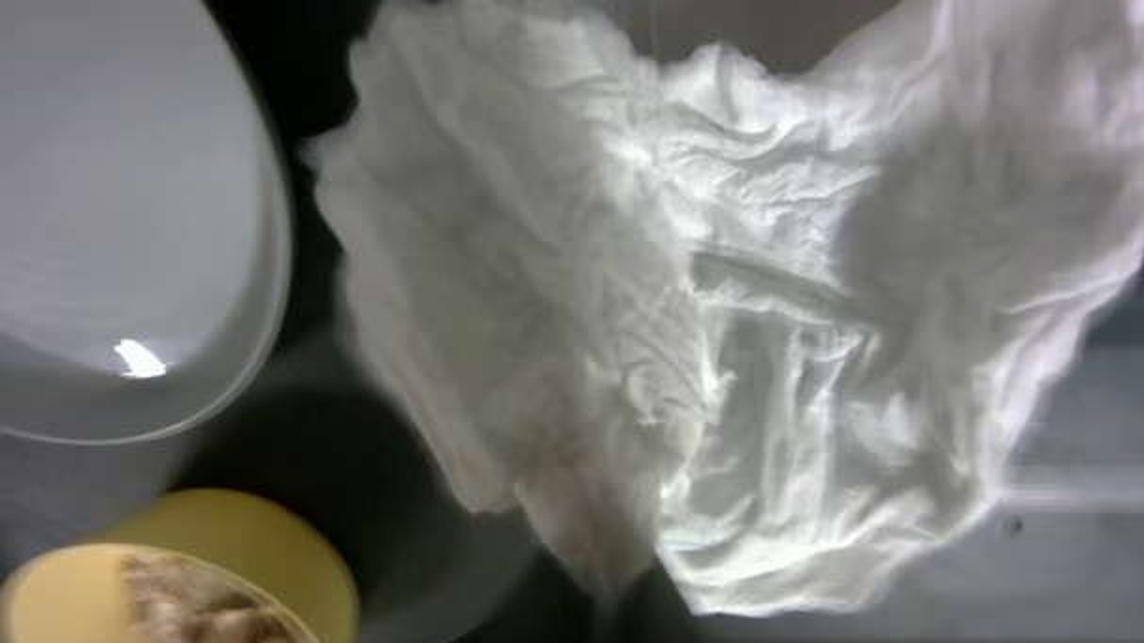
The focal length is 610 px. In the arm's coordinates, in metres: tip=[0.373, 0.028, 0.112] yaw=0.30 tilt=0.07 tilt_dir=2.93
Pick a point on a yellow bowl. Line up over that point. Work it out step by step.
Yellow bowl: at (68, 632)
Spot straight below the gripper: (622, 310)
Offset right in the image ≈ -0.205 m
Offset up in the image ≈ -0.121 m
Image right, in the arm's axes = (cos(yaw), sin(yaw)) = (cos(0.30), sin(0.30)) = (0.955, 0.296)
Image up, in the arm's axes = (-sin(yaw), cos(yaw)) = (-0.296, 0.955)
Move = offset right · image right + offset up · image up = -0.205 · (0.955, 0.296) + (-0.121) · (-0.296, 0.955) = (-0.160, -0.176) m
Goal = tip + move = (0.373, 0.028) + (-0.160, -0.176) = (0.213, -0.148) m
Distance to move = √((-0.160)² + (-0.176)²) = 0.238 m
Already lined up (within 0.02 m)? 0.238 ≥ 0.02, so no
